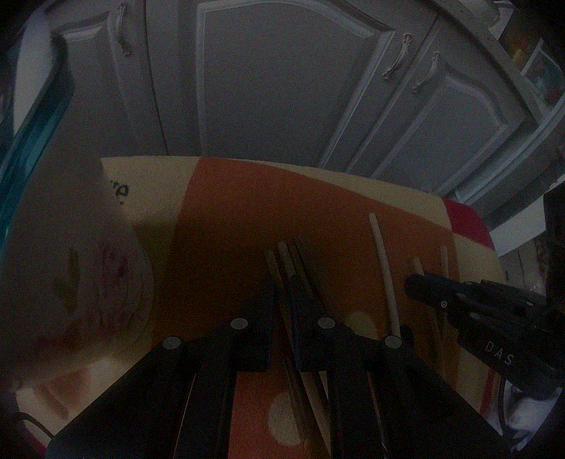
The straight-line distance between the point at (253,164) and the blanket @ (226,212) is 5 cm.
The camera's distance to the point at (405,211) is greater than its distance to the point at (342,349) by 11 cm.
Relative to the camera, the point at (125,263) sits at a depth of 7 cm.
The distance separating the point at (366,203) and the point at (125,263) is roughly 17 cm.
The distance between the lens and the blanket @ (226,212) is 15 cm.
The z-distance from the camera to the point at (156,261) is 12 cm.
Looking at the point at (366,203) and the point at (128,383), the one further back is the point at (366,203).
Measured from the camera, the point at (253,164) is 17 cm away.
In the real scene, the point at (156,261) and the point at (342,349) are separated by 12 cm, point to point.
